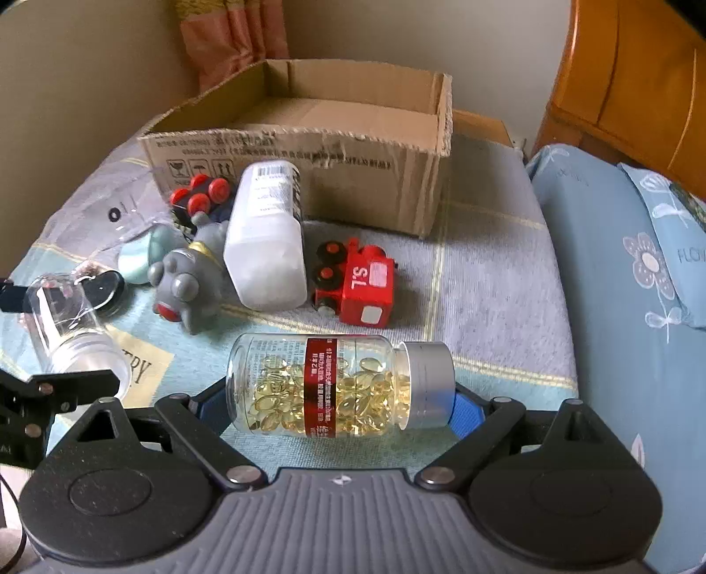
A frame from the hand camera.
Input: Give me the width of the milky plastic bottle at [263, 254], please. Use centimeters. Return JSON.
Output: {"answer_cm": 4.1}
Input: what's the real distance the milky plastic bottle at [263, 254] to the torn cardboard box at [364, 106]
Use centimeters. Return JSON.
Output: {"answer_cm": 31.5}
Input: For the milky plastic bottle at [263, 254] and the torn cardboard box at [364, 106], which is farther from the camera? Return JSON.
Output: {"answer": "torn cardboard box"}
